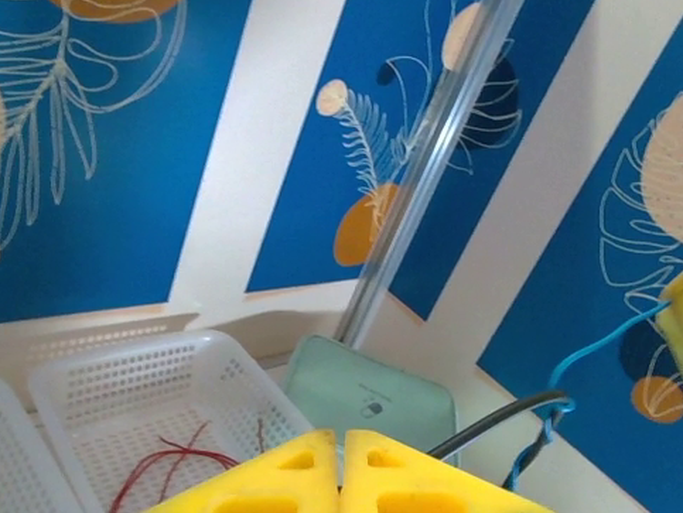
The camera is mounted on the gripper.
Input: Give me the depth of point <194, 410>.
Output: about 74.5 centimeters
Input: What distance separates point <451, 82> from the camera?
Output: about 85.4 centimeters
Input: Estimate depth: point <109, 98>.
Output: about 53.6 centimeters
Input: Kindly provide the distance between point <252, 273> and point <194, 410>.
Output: about 20.6 centimeters
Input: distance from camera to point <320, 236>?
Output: about 86.8 centimeters
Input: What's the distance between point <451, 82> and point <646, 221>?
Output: about 34.4 centimeters
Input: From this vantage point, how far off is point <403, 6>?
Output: about 71.7 centimeters
